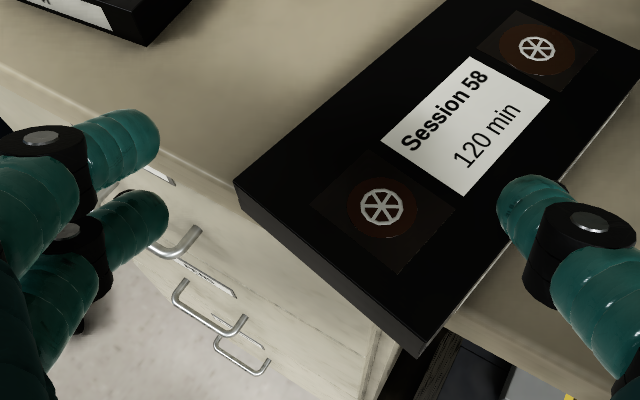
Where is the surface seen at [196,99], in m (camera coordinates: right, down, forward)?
(-0.068, -0.055, 0.265)

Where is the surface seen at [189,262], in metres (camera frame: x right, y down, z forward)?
(-0.153, 0.073, 0.564)

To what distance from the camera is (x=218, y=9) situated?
0.304 m

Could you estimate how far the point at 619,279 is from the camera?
0.088m

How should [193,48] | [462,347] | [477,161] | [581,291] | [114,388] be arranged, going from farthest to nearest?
[114,388], [462,347], [193,48], [477,161], [581,291]

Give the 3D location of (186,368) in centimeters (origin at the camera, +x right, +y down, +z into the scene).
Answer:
(-29.6, 37.4, 106.7)

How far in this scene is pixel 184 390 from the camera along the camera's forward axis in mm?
1044

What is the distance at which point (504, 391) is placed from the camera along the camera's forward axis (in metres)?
0.538

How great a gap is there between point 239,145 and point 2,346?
0.652ft

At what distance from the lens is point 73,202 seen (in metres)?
0.095

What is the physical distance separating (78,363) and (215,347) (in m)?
0.433

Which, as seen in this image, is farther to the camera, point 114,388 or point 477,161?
point 114,388

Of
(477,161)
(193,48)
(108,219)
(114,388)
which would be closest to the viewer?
(108,219)

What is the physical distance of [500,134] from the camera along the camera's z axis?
0.214m

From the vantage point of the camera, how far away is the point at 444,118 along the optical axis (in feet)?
0.720

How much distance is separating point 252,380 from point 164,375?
7.73 inches

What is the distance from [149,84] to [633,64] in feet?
0.824

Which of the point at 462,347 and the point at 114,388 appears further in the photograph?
the point at 114,388

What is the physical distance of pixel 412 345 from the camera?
18.1cm

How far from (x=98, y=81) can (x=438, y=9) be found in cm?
19.4

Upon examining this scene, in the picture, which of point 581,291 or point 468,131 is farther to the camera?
point 468,131

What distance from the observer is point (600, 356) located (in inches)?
3.45

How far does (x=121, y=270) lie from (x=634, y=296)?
1.248 meters
